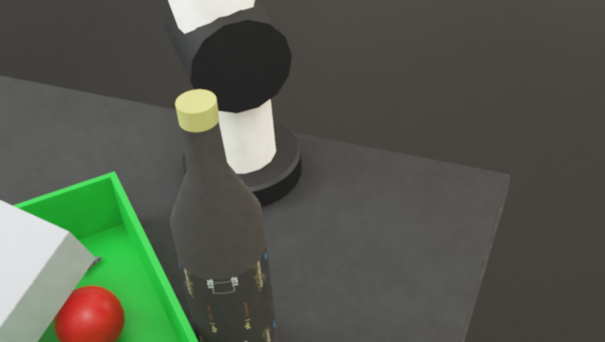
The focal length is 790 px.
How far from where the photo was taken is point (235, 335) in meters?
0.690

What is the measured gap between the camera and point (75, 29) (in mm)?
2705

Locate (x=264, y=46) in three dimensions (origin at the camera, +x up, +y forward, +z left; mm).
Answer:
(127, 805, 39)

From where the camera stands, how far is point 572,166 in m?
2.012

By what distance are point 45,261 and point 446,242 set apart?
0.421 m

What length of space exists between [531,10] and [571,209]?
97.3cm

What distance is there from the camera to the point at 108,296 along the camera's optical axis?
2.478 feet

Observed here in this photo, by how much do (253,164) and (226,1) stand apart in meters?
0.214

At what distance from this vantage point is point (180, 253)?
644mm

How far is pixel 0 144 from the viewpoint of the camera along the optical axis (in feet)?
3.451

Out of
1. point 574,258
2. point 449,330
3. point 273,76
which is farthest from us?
point 574,258

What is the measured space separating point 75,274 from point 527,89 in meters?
1.803

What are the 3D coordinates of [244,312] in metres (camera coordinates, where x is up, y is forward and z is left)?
(-0.121, 0.675, 0.050)

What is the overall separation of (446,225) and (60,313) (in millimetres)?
423

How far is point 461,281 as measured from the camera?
822 mm

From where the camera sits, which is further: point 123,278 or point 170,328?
point 123,278

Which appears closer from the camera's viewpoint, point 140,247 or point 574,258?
point 140,247

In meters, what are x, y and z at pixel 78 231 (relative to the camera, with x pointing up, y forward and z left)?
(-0.069, 0.892, 0.254)

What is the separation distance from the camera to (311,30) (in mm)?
2606

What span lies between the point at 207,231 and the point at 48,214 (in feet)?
1.043

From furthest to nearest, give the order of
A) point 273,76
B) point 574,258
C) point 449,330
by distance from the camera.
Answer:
point 574,258, point 273,76, point 449,330

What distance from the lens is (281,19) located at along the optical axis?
2.676 m

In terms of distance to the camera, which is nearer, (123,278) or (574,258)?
(123,278)
